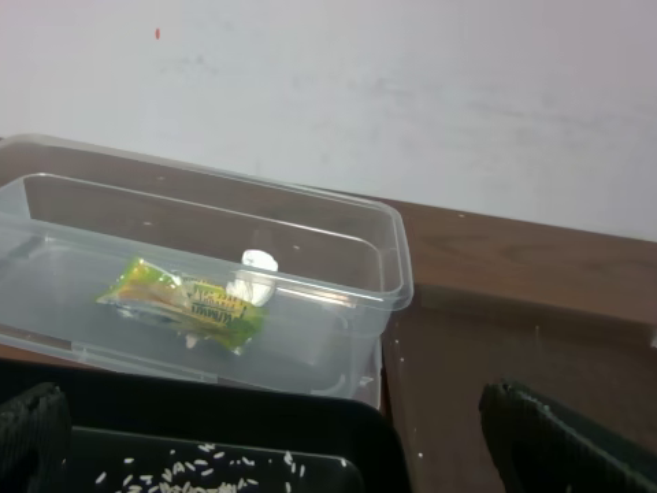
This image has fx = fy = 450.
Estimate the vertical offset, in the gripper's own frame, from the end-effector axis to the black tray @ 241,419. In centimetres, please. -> A correction of 13.5 centimetres down.
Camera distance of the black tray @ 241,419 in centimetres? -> Maybe 26.3 centimetres.
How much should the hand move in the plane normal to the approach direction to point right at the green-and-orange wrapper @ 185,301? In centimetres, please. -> Move the gripper 5.4 centimetres to the left and 7.9 centimetres down.
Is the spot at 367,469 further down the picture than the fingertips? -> Yes.
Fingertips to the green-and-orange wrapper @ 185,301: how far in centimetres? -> roughly 18.7 centimetres
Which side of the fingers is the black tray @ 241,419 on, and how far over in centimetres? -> Should be 1.8 centimetres to the left.
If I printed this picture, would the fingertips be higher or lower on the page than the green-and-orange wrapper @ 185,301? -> In the picture, the fingertips appear lower than the green-and-orange wrapper @ 185,301.
